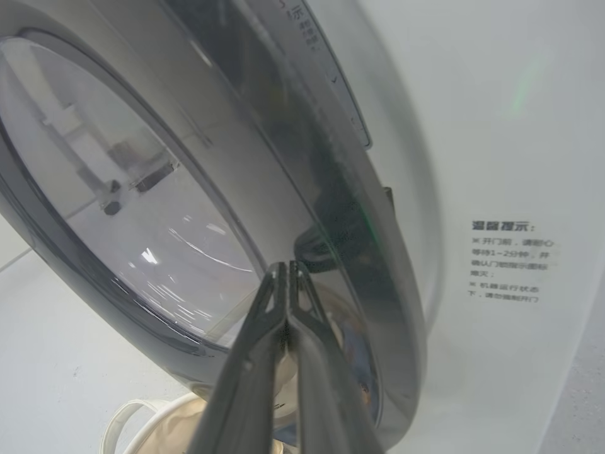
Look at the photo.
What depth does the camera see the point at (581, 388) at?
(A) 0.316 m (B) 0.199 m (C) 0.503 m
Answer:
C
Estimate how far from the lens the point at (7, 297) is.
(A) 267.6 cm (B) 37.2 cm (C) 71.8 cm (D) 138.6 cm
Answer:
D
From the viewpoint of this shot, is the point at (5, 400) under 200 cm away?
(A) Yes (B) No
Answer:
A
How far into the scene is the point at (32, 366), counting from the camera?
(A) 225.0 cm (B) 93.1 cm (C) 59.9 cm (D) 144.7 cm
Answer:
B
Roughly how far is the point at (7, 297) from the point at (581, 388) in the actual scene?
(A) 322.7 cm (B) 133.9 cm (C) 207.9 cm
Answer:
C
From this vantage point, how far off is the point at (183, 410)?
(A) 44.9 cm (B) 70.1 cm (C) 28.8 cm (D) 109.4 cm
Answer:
A
